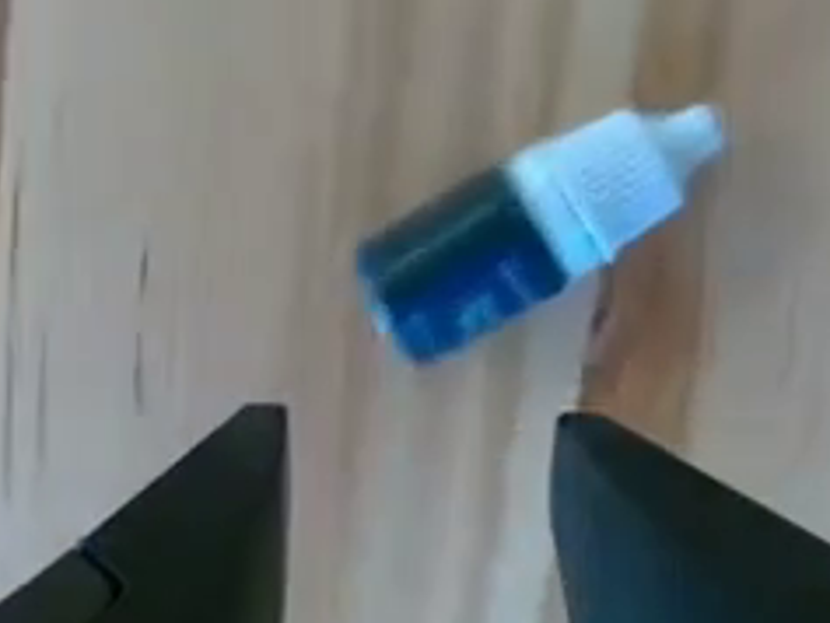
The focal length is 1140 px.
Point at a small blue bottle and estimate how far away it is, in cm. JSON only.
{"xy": [534, 222], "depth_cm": 14.1}
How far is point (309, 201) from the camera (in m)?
0.162
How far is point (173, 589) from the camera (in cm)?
7.0
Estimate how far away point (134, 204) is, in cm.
16.6
